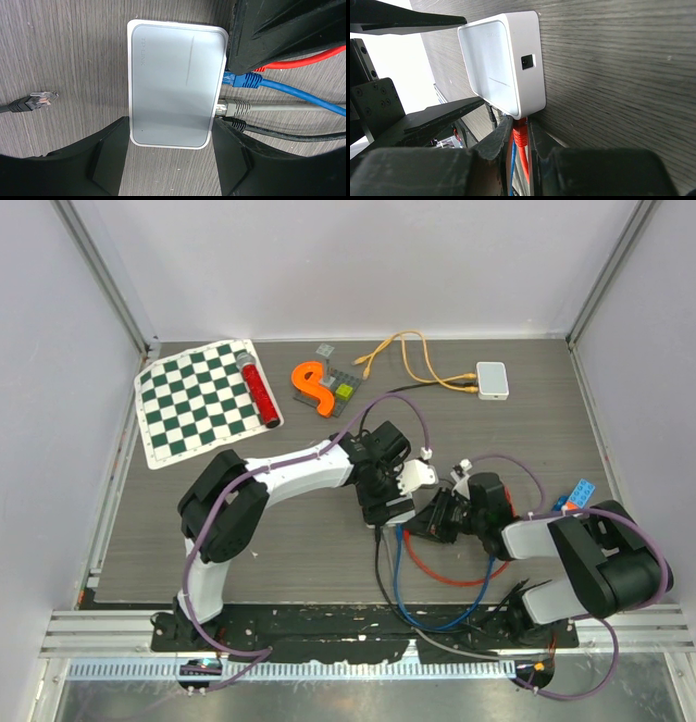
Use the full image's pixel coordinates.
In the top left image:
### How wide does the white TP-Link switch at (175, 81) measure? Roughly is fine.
7 centimetres

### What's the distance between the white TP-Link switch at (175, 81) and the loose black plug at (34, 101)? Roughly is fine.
11 centimetres

